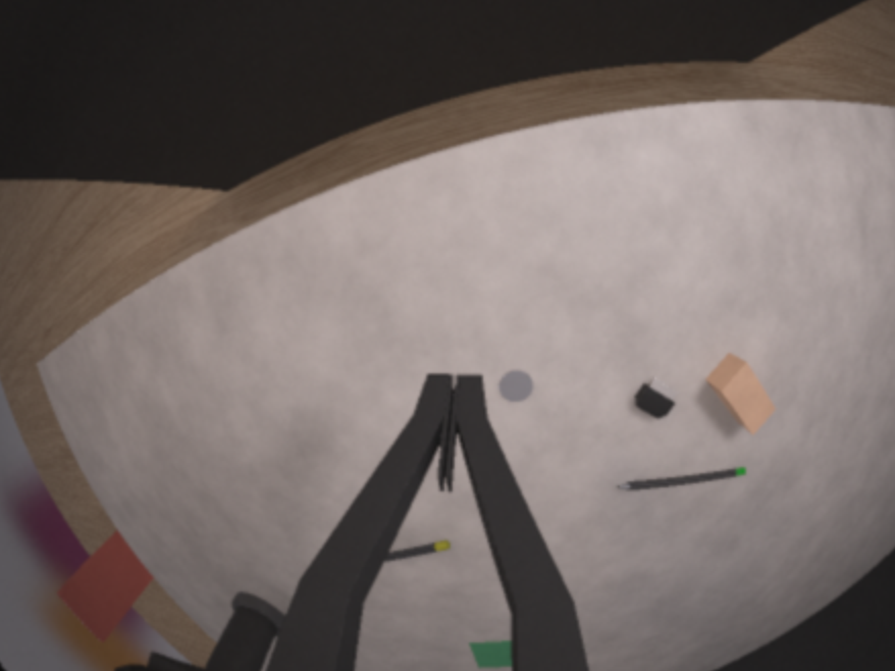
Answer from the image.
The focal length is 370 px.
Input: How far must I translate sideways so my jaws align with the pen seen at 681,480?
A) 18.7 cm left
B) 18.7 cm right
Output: B)
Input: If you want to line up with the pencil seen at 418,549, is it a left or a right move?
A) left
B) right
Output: A)
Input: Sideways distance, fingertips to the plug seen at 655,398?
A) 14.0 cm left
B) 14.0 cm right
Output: B)
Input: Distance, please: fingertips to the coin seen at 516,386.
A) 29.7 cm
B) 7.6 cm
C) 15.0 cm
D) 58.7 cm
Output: C)
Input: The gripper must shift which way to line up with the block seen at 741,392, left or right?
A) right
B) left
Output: A)
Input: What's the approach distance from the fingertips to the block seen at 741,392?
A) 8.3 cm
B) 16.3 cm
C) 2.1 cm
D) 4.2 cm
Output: A)
